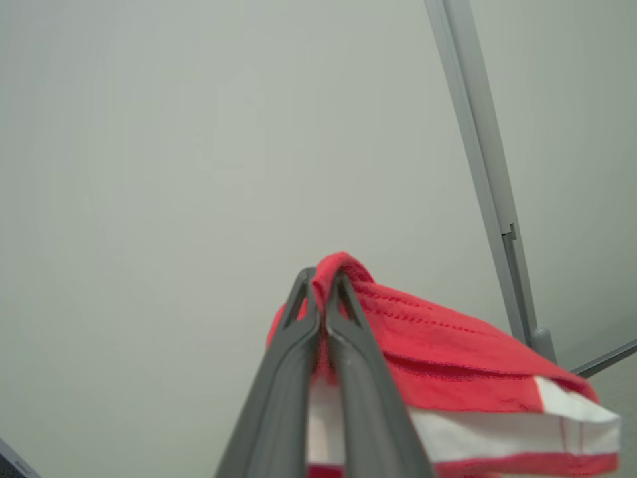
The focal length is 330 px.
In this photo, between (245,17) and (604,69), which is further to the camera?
(604,69)

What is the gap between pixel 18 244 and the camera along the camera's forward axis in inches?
18.65

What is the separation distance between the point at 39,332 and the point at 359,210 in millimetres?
551

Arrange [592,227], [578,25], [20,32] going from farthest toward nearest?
1. [592,227]
2. [578,25]
3. [20,32]

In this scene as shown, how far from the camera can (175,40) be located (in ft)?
1.488

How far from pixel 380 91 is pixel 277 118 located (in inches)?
6.63

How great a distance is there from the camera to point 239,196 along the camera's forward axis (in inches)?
20.31

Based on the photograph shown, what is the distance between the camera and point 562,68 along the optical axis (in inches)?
22.01

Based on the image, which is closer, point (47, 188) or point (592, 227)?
point (47, 188)

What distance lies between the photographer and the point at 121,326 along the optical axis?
1.728ft

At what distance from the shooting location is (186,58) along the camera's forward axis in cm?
46.1

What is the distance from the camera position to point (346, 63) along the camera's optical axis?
1.640ft

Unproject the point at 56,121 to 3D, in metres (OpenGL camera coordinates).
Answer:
(-0.358, 0.161, -0.449)

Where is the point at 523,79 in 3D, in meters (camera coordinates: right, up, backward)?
(0.357, 0.279, -0.554)

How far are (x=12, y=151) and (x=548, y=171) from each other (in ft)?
2.872

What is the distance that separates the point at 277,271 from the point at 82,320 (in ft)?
1.040

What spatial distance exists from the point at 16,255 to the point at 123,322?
0.178m

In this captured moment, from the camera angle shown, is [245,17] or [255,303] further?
[255,303]

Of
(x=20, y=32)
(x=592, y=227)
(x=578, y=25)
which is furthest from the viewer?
(x=592, y=227)

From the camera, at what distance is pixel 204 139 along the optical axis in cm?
48.9

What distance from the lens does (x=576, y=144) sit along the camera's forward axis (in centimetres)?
59.8

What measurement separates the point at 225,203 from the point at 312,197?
13.9 cm

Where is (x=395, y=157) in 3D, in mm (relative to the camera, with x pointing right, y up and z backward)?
(130, 137, -546)
